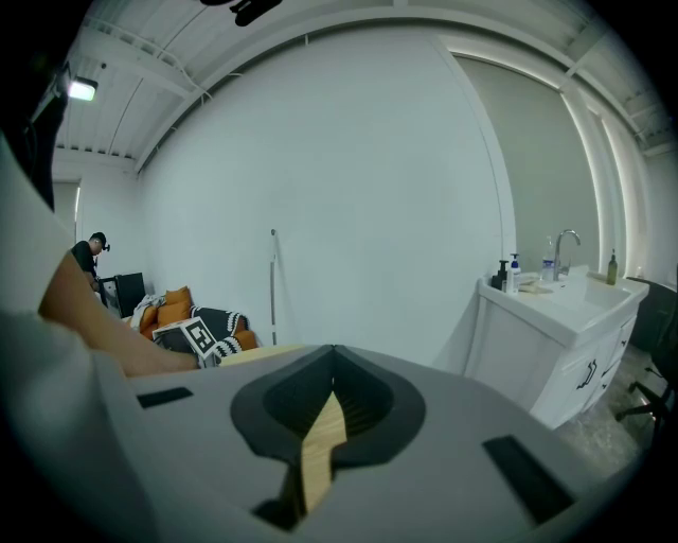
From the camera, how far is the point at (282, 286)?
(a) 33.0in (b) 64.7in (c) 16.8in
a
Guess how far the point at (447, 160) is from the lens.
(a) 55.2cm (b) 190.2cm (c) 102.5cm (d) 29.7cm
a
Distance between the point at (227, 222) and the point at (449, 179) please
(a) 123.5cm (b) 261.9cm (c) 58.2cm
a
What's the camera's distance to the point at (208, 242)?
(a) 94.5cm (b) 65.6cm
a
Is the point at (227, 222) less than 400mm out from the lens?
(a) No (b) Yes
a
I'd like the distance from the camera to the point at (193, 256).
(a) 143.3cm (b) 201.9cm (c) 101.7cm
c
